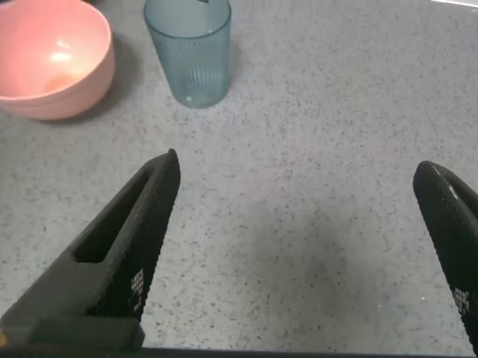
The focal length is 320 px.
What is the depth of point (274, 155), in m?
0.37
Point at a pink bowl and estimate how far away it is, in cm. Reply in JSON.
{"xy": [34, 56], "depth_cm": 37.4}
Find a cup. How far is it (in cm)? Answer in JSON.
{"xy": [186, 23], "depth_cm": 36.2}
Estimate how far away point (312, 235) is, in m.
0.33
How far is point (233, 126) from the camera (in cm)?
38.5
